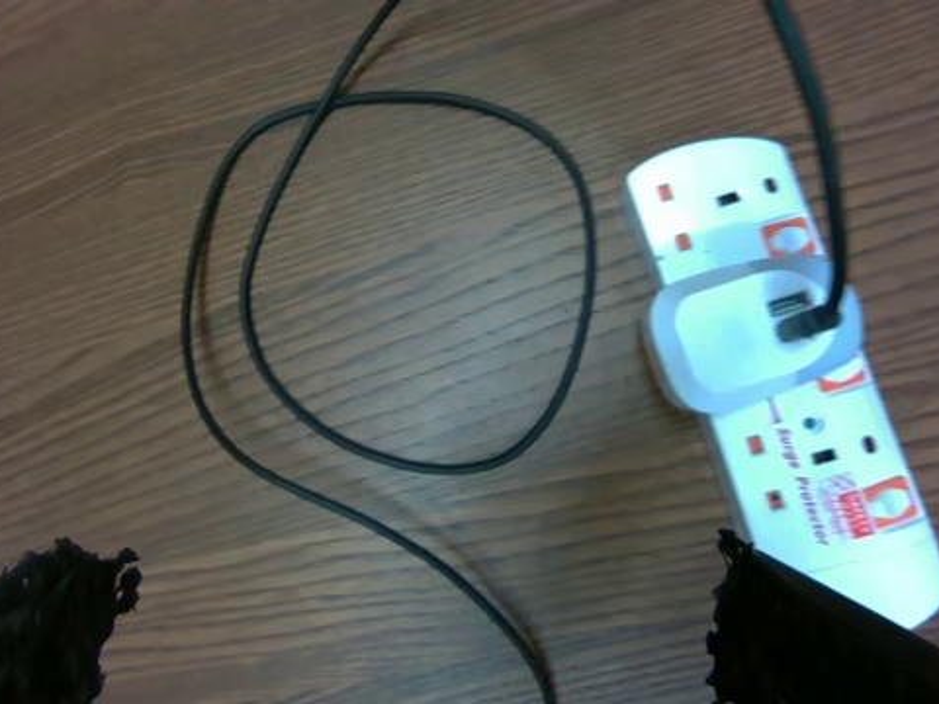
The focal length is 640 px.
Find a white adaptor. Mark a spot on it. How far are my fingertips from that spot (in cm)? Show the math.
Where the fingertips would meet: at (417, 581), depth ≈ 9.5 cm
White adaptor: at (818, 485), depth ≈ 24.1 cm
Ahead = object depth − fingertip depth = 24.1 − 9.5 = 14.6 cm
Right of the fingertips ≈ 15.3 cm
Down from the fingertips ≈ 1.8 cm
Total distance = √(ahead² + right² + down²) = √(14.6² + 15.3² + 1.8²) = 21.2 cm
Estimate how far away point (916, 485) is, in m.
0.259
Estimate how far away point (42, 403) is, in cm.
34.0
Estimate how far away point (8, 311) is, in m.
0.348
